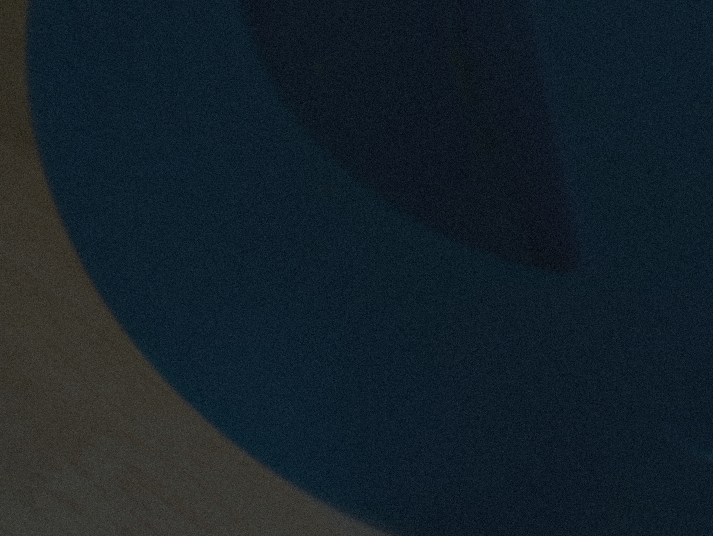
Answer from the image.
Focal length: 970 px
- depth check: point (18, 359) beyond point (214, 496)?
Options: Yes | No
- No
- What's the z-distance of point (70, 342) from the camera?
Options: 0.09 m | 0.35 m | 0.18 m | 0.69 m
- 0.35 m
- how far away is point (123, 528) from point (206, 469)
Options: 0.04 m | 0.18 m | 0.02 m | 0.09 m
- 0.04 m
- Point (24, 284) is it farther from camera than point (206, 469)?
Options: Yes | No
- No
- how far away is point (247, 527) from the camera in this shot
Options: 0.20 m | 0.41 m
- 0.41 m
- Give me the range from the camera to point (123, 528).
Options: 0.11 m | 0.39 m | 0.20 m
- 0.39 m
